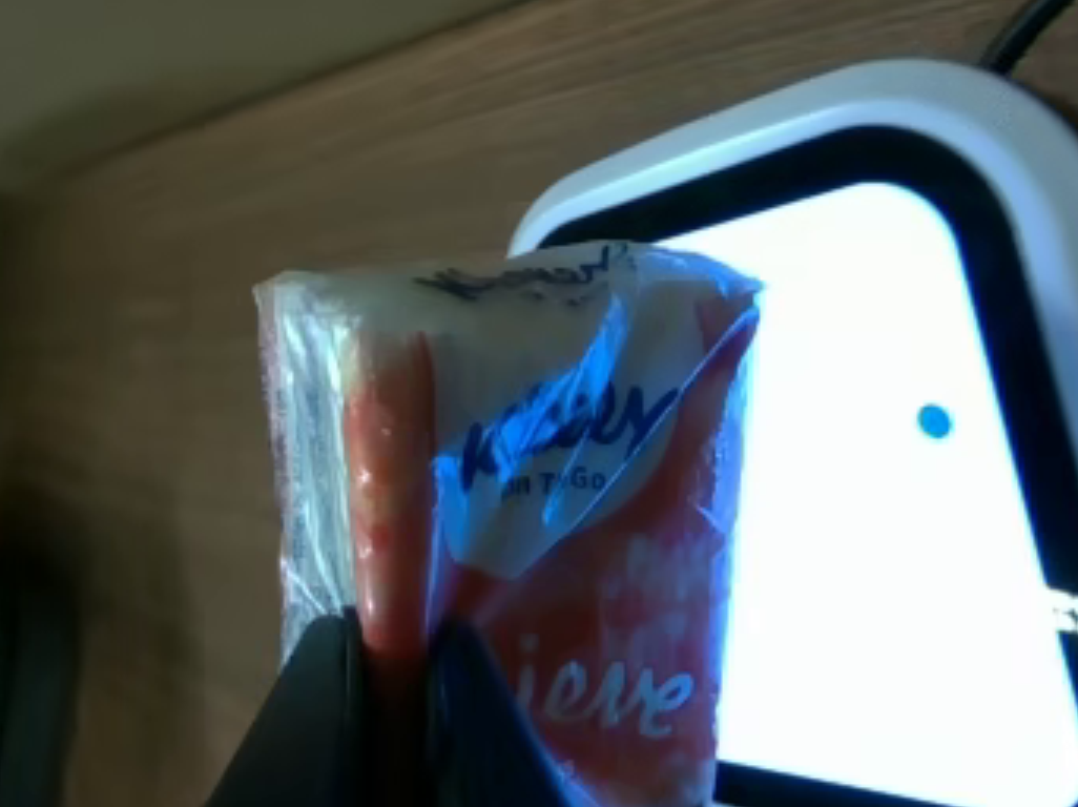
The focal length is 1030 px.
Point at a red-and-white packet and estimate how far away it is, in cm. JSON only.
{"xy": [502, 401], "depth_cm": 8.8}
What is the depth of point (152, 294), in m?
0.520
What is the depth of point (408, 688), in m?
0.085
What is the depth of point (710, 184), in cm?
13.4
